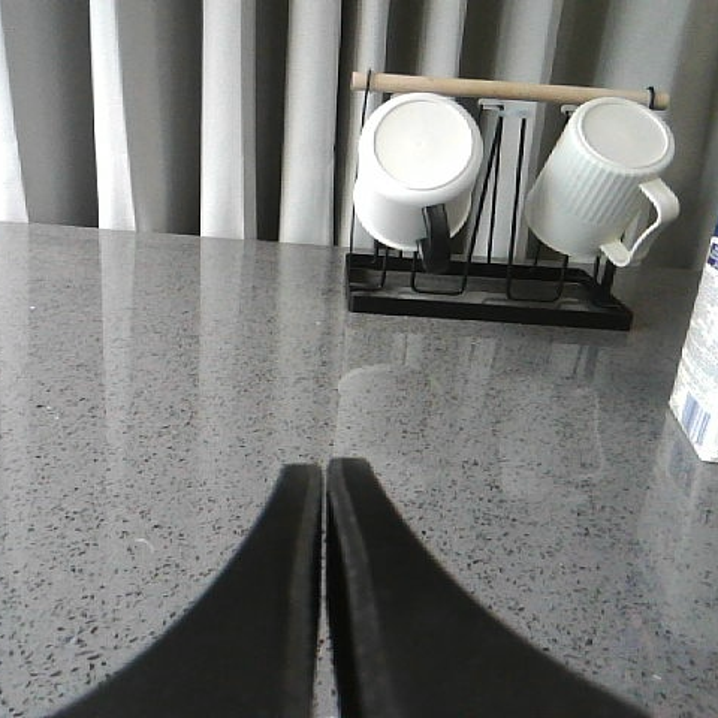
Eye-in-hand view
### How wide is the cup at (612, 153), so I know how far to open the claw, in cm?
9.6cm

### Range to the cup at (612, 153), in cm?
51.1cm

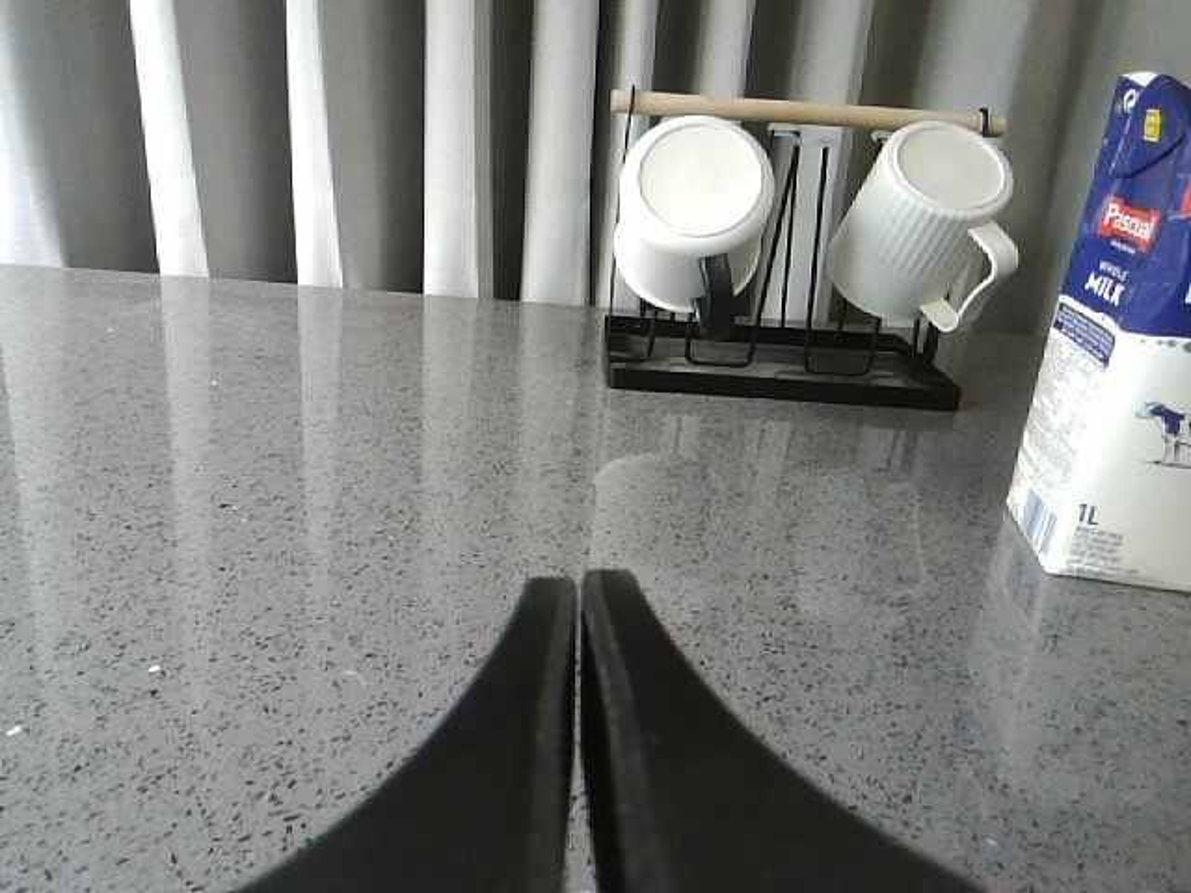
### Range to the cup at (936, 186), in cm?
51.3cm

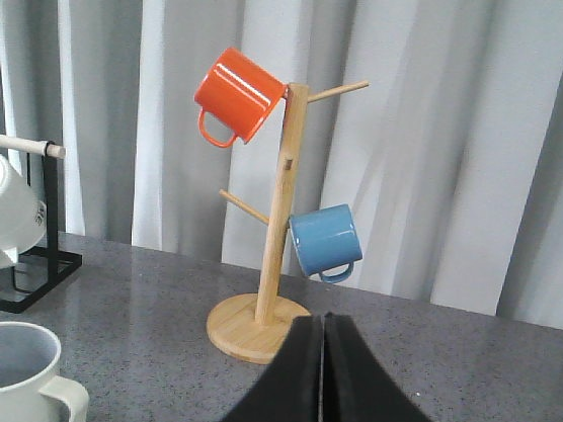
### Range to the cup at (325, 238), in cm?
53.4cm

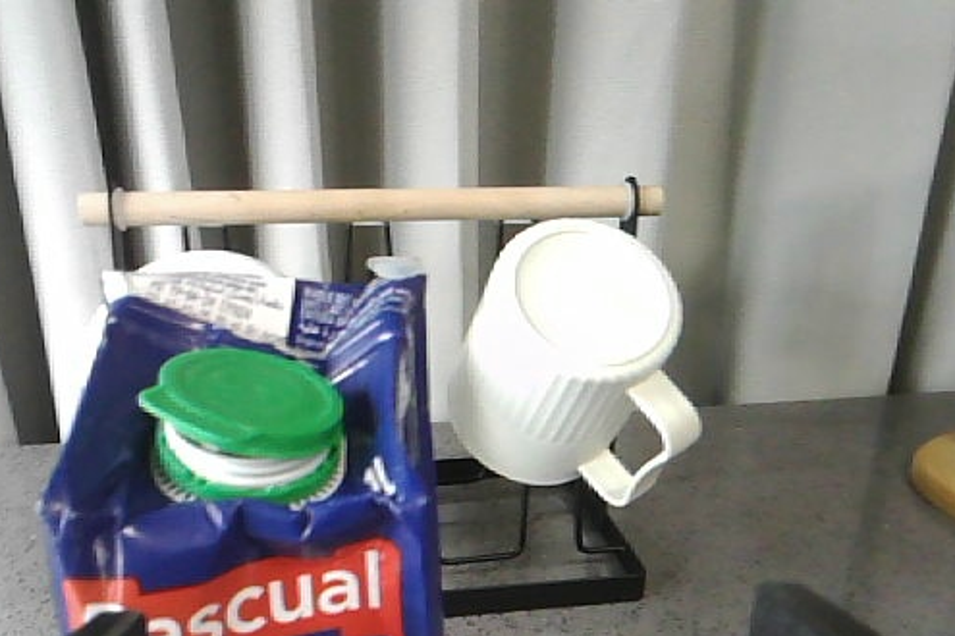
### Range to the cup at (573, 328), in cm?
35.2cm

